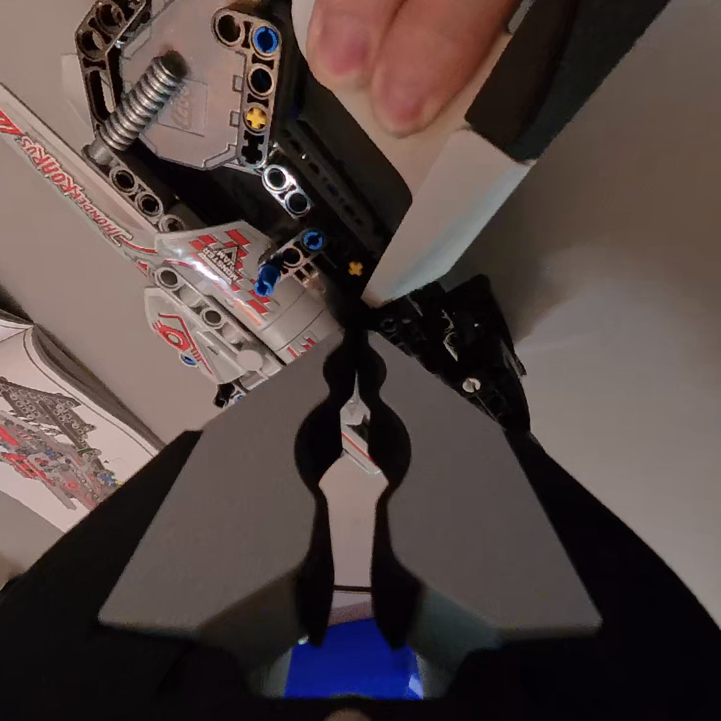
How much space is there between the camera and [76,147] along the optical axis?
0.19 metres

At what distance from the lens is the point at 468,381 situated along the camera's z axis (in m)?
0.17

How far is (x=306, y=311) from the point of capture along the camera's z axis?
150 mm

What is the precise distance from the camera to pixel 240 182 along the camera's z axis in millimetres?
151

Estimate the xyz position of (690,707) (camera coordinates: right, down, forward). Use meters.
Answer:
(0.036, 0.038, 0.056)

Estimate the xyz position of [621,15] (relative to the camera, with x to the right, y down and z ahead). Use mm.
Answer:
(36, -47, 76)

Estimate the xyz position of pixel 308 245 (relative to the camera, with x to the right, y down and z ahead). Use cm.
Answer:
(-1.4, -3.0, 14.4)

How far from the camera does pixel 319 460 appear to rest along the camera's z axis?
10.4cm

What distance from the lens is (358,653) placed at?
1.284 ft

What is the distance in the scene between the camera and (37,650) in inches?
2.33

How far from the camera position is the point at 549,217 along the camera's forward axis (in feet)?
0.64

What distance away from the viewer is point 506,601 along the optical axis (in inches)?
2.60

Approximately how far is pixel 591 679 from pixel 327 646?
409mm
